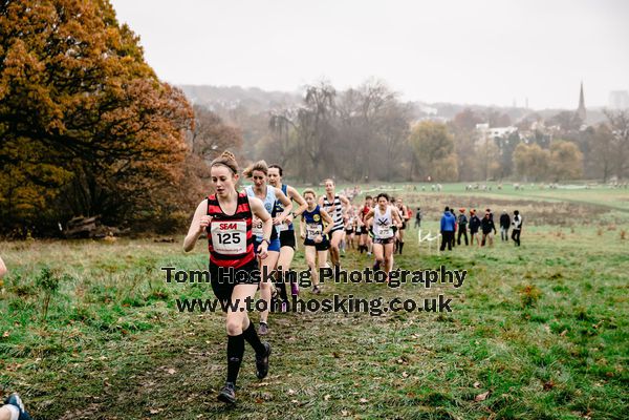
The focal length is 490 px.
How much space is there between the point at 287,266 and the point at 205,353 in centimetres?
207

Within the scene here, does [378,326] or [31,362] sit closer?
[31,362]

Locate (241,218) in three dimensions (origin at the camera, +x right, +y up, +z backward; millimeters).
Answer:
(-750, -92, -5066)

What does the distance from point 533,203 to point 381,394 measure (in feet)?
186

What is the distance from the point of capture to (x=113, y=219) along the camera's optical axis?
27.1m

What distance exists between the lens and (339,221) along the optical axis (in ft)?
37.6

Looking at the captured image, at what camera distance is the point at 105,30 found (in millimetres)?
20062

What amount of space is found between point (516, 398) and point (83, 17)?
20.0 metres

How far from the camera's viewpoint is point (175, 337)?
23.1 feet

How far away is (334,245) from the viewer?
11227 mm

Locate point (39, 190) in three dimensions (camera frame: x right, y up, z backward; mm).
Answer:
(-12002, 846, -21453)

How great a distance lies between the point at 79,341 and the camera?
6453 millimetres

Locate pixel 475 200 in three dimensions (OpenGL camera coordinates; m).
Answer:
(19.67, 1.22, -60.12)

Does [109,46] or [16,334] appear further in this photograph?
[109,46]

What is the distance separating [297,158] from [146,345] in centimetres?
5277

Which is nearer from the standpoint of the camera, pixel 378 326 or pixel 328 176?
pixel 378 326

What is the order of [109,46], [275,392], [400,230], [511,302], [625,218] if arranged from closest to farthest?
[275,392]
[511,302]
[400,230]
[109,46]
[625,218]

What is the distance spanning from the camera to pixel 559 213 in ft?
149

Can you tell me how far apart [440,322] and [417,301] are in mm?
1641

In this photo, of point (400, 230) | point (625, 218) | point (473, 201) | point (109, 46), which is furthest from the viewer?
point (473, 201)

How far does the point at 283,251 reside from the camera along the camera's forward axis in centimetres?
802

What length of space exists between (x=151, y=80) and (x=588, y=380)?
2260 cm

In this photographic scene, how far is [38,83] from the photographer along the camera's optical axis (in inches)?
707
